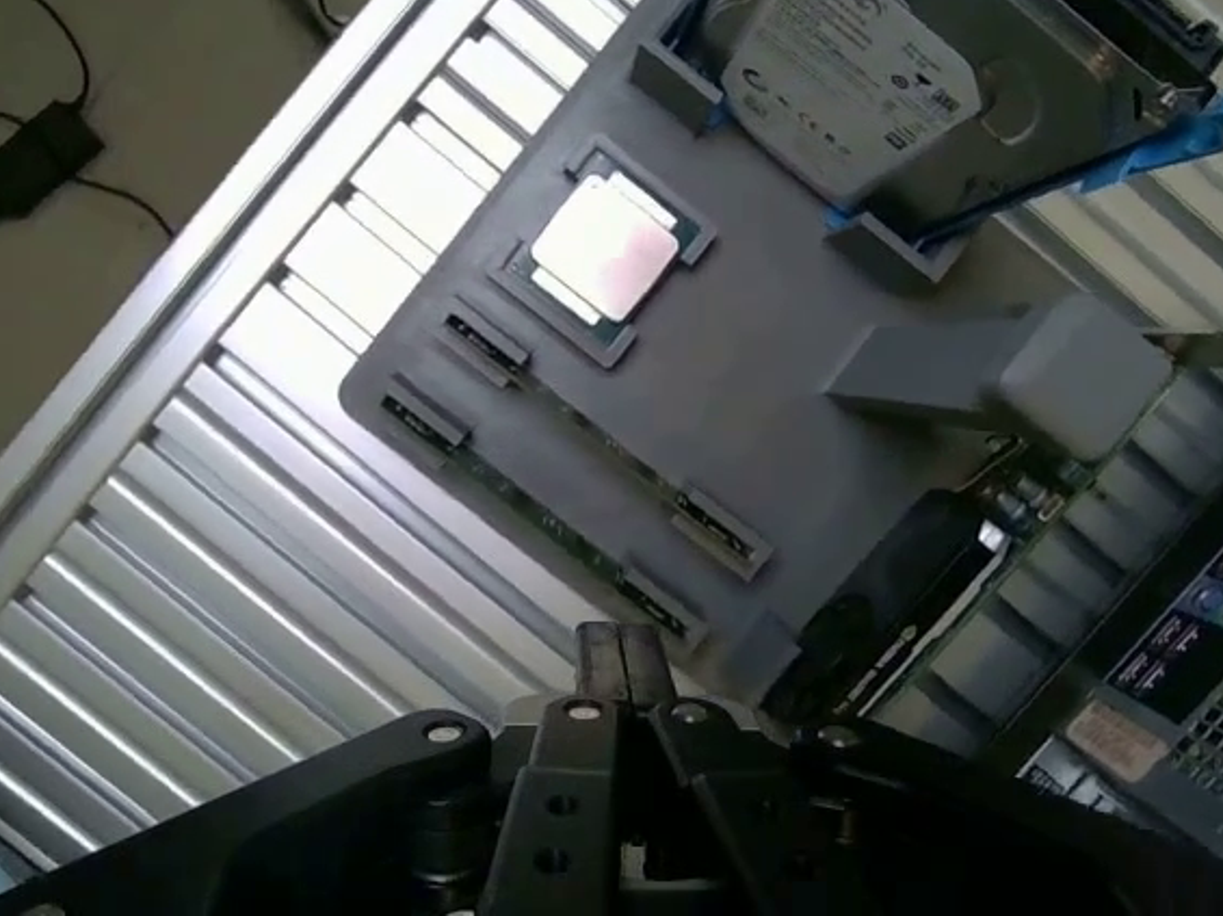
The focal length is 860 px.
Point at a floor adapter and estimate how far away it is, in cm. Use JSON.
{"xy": [33, 154], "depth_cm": 115.5}
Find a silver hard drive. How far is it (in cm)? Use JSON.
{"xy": [875, 53], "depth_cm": 21.4}
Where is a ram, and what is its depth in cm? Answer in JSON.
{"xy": [557, 518], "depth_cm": 32.0}
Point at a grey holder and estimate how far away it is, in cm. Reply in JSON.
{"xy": [765, 384], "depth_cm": 31.8}
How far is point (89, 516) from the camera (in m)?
0.334
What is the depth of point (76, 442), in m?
0.331
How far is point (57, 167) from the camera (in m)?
1.155
